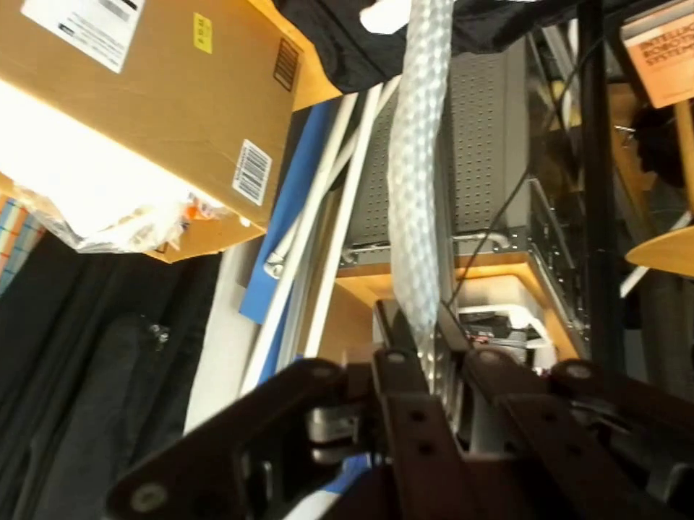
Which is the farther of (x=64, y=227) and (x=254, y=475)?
(x=64, y=227)

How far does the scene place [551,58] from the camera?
1.777 meters

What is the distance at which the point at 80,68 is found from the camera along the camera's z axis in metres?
0.528

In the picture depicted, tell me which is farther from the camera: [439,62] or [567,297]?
[567,297]

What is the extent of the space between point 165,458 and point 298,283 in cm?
157.1

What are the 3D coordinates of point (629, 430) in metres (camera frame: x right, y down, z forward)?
(0.057, 0.035, 0.111)

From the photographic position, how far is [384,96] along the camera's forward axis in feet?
5.413

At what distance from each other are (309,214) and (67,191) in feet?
3.135

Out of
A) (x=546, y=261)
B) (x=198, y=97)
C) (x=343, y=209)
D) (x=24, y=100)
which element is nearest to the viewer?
(x=24, y=100)

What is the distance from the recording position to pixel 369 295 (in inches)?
63.73

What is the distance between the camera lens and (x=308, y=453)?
4.78 inches

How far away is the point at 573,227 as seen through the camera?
1.927 m

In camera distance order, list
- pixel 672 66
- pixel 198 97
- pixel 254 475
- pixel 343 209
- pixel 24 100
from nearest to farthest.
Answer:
pixel 254 475
pixel 24 100
pixel 198 97
pixel 672 66
pixel 343 209

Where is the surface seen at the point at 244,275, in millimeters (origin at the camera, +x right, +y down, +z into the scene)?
(-324, 49, 1656)

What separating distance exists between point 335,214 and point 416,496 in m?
1.591

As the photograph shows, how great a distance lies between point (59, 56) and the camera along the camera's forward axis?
0.511m

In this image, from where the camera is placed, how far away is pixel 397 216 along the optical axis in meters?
0.151

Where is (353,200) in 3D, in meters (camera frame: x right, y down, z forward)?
(0.020, -0.186, 1.659)

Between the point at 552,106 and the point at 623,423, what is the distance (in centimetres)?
194.4

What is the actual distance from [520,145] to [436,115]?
1.333m

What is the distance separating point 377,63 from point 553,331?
1117 millimetres

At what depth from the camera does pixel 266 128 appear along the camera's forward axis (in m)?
0.736

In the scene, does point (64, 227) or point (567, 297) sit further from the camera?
point (567, 297)
